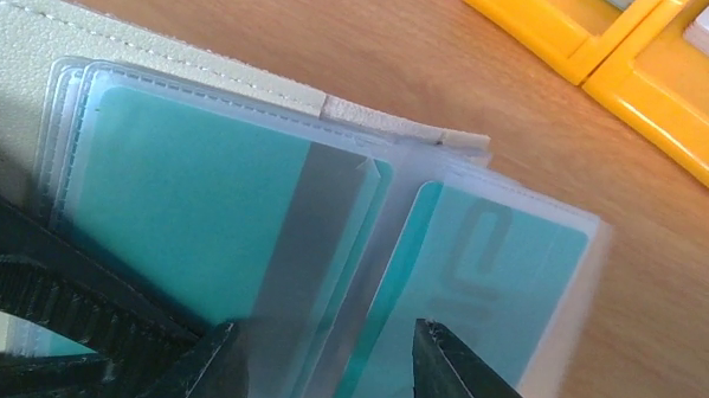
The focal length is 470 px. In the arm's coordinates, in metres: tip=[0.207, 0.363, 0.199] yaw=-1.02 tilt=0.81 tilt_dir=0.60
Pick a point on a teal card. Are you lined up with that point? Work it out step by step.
Teal card: at (481, 267)
Spot straight below the gripper: (330, 349)
Offset right in the picture ~ 0.034 m
Offset up in the picture ~ 0.018 m
Picture right, in the arm's axes = (cos(yaw), sin(yaw)) = (cos(-1.02), sin(-1.02)) = (0.523, -0.852)
Picture up, in the arm's axes = (-sin(yaw), cos(yaw)) = (0.852, 0.523)
Move = offset right * picture right + offset up * picture up = 0.034 * (0.523, -0.852) + 0.018 * (0.852, 0.523) = (0.033, -0.020) m
Goal = tip + move = (0.207, 0.363) + (0.033, -0.020) = (0.240, 0.343) m
Distance to move = sqrt(0.033**2 + (-0.020)**2) = 0.039 m
Lined up (within 0.02 m)? 0.039 >= 0.02, so no
